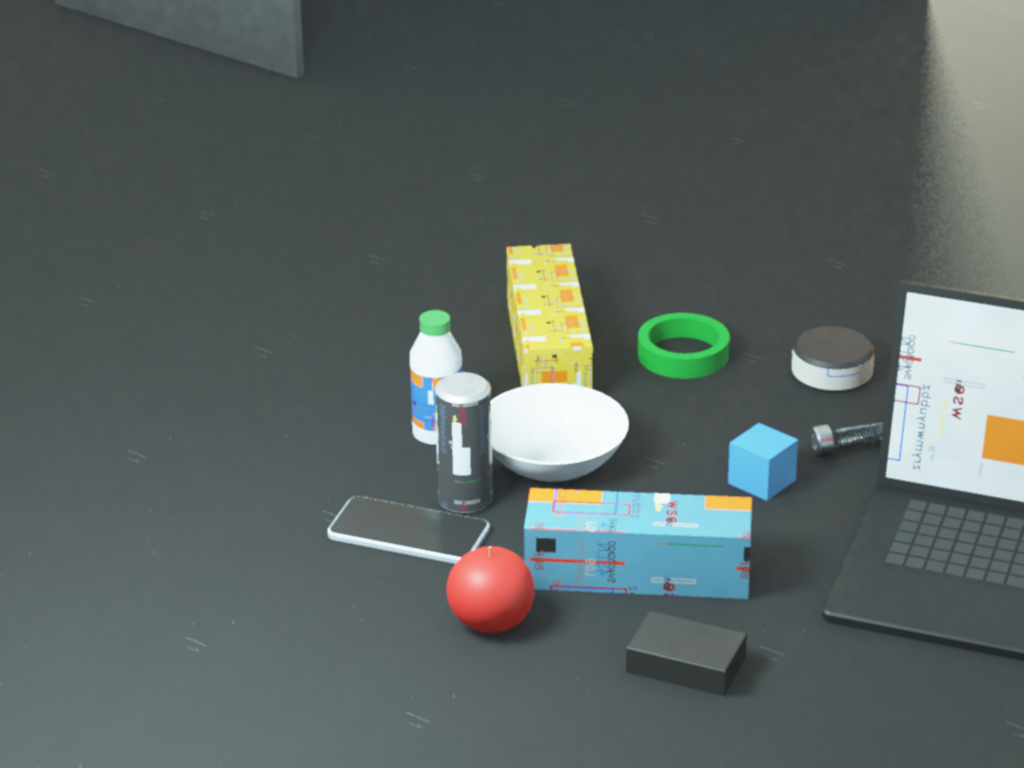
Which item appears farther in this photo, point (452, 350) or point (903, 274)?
point (903, 274)

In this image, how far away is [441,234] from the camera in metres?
3.128

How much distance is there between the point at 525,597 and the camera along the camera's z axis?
7.999ft

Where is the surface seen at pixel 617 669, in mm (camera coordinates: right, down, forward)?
(95, 256, 2418)

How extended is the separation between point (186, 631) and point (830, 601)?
1.943ft

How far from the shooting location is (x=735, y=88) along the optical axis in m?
3.458

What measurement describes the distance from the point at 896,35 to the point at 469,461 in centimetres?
126.1

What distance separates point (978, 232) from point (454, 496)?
82.7cm

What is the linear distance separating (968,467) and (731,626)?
0.313m

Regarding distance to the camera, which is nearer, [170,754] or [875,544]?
[170,754]

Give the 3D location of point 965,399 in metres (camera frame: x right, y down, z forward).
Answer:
(0.436, 0.015, 2.593)

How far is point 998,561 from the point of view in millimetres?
2532

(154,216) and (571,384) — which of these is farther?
(154,216)

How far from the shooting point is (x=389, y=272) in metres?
3.051

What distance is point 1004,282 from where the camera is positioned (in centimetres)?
301.6

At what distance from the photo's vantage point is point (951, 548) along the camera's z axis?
2.553 metres

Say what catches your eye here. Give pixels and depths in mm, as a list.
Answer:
- cube (762, 461): 2630 mm
- can (464, 443): 2586 mm

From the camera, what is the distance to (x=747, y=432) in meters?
2.666
